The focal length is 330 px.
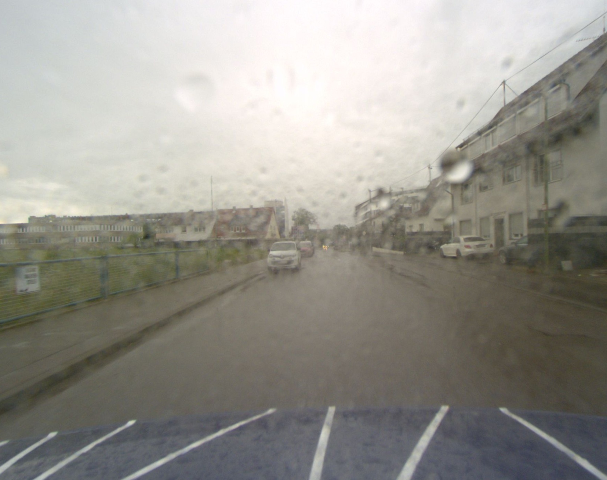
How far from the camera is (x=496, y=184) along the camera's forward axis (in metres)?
20.4

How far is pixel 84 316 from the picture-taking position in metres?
7.63

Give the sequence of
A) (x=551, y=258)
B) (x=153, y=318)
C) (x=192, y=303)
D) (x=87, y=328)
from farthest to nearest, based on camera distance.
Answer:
(x=551, y=258), (x=192, y=303), (x=153, y=318), (x=87, y=328)

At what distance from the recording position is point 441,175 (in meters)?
42.6

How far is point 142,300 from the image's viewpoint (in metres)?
9.19

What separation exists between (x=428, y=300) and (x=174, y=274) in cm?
939

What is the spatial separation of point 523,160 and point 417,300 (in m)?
14.3

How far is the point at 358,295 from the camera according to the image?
31.0 feet

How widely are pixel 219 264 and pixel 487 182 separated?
60.0 ft

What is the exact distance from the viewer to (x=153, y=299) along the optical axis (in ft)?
30.8

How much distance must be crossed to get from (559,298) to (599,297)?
2.81 meters

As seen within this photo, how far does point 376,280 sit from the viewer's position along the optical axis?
490 inches

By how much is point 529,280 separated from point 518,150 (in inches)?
355

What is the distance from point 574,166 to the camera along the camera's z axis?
13740 millimetres

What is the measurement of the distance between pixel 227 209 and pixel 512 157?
60.6 meters

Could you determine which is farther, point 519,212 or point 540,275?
point 519,212

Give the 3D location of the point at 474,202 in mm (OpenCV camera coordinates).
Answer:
(12725, -2768, 23662)

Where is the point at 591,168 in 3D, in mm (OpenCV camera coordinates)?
(11995, -2992, 12841)

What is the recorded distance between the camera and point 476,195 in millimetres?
23330

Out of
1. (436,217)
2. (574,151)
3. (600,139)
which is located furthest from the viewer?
(436,217)

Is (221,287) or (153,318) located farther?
(221,287)

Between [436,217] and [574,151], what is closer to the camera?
[574,151]

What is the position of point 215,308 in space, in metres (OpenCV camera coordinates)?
(-2.18, 1.73, 8.68)
